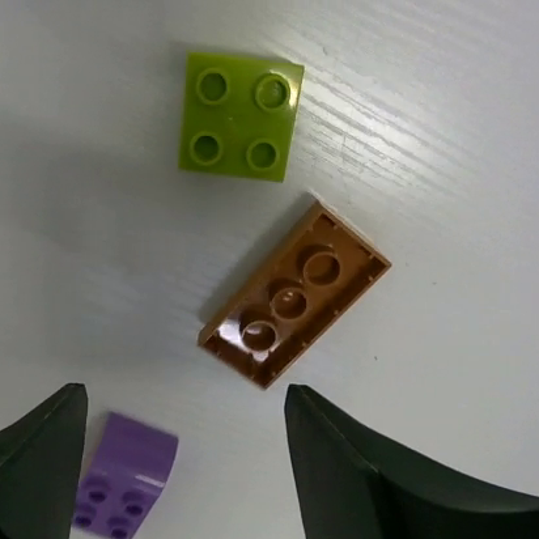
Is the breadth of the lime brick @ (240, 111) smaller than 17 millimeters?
No
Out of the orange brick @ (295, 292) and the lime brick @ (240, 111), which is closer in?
The lime brick
